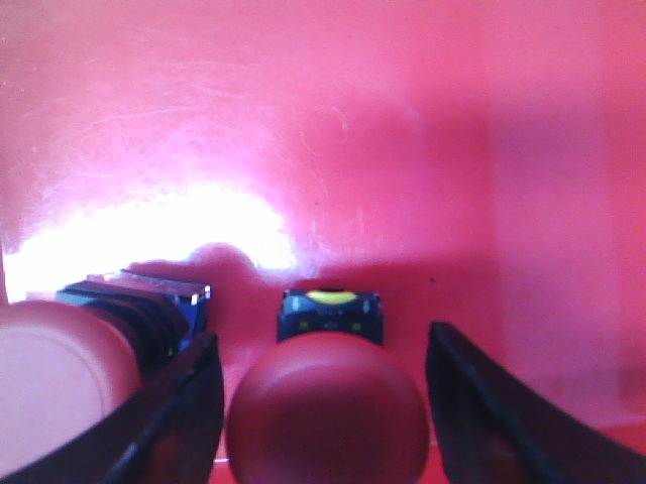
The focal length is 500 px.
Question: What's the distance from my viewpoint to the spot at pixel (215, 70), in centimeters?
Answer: Estimated at 16.3 cm.

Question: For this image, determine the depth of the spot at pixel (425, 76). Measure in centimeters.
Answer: The depth is 16.3 cm.

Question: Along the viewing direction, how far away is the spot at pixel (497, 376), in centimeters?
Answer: It's about 8.9 cm away.

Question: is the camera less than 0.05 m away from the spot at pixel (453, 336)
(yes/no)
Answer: No

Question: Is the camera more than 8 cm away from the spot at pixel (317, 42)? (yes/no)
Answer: Yes

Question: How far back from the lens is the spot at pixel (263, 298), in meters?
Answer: 0.166 m or so.

